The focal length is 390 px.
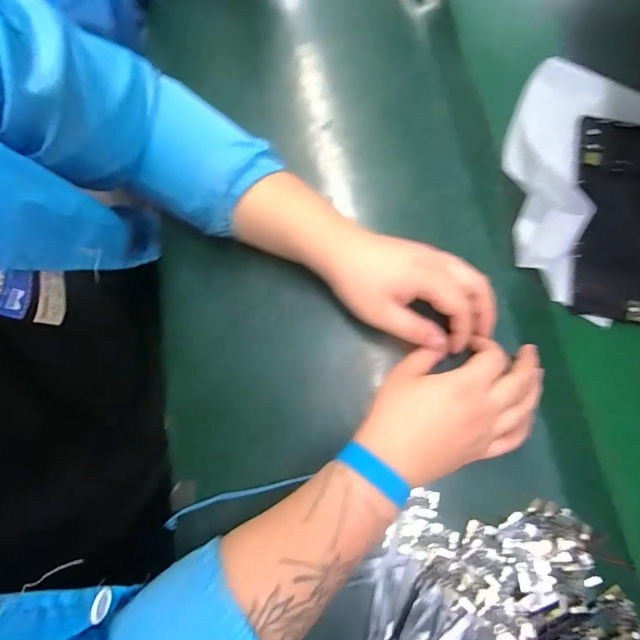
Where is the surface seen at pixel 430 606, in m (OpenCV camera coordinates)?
(0.094, 0.243, 0.315)

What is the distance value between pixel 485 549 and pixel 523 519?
4.2 cm

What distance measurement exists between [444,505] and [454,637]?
99mm

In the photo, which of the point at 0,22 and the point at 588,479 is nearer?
the point at 0,22

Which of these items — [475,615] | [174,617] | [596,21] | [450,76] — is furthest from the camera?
[596,21]

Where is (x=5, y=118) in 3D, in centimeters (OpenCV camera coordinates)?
(-19.1, -12.3, 25.1)

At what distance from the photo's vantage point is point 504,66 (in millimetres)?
726

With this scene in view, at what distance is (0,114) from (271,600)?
359mm

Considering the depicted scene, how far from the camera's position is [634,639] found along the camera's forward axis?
288mm

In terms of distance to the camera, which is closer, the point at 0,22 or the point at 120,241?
the point at 0,22

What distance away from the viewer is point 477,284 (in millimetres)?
340

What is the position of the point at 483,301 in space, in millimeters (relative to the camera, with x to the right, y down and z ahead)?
(151, -16, 347)

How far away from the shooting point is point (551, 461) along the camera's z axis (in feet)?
1.149

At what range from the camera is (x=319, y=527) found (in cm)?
27.6

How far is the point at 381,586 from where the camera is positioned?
0.323m

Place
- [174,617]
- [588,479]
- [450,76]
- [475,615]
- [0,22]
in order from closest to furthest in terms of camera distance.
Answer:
[0,22], [174,617], [475,615], [588,479], [450,76]

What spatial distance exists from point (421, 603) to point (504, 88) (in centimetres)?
87.1

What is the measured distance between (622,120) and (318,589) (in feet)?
1.892

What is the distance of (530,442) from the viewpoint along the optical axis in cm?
35.9

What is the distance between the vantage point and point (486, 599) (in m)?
0.307

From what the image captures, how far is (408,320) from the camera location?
1.112ft

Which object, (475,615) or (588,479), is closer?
(475,615)

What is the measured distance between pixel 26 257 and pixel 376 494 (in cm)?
28.2
